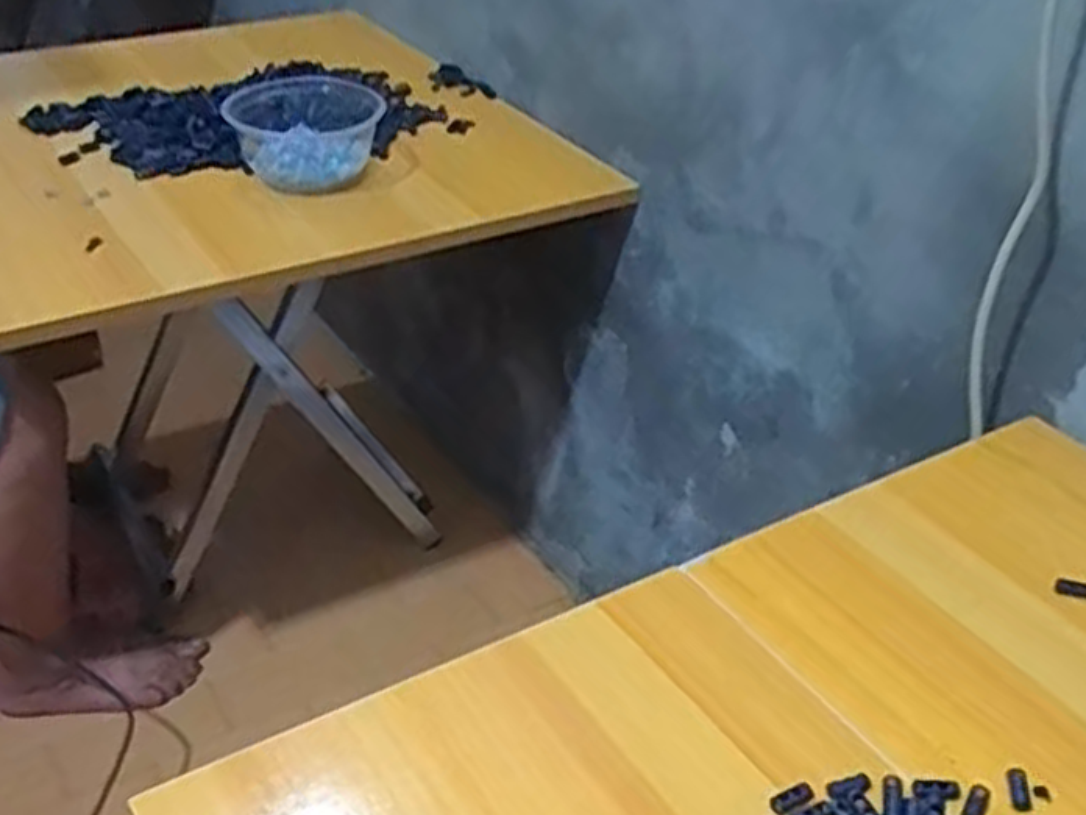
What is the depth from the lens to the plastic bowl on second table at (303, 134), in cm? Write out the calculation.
Opposite edges: (220, 111), (386, 111)
Actual size parallel to the image plane ≈ 14.9 cm
Size in the image = 386 - 220 = 166 px
Focal length ≈ 1040 px
Distance = focal length × actual size / size in the image = 1040 × 14.9 / 166 = 93.3 cm
